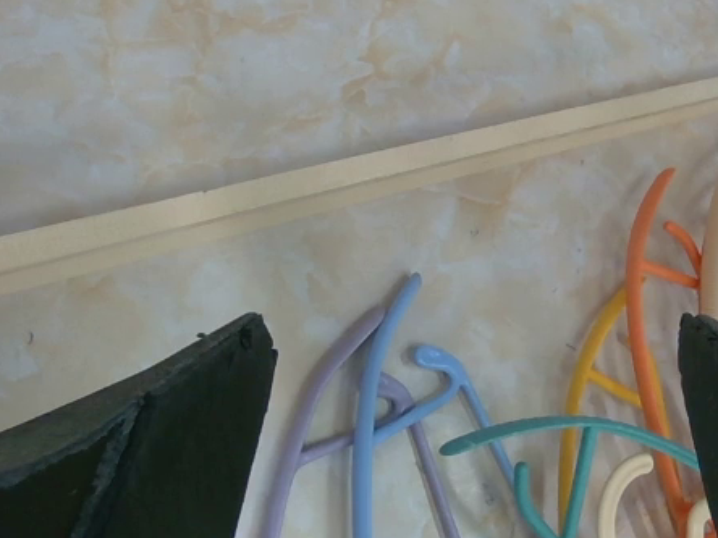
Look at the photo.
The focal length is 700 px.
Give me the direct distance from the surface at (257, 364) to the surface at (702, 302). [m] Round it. The surface at (257, 364) and the surface at (702, 302) are 0.31m apart.
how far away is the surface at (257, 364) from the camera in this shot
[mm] The z-distance from the camera to the surface at (257, 364) is 144mm.
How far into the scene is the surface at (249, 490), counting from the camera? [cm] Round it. The z-distance from the camera to the surface at (249, 490) is 32cm.
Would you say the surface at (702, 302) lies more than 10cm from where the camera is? Yes.
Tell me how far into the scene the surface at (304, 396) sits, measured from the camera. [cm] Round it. In this image, the depth of the surface at (304, 396) is roughly 33cm.
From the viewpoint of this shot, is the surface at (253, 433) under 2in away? No.
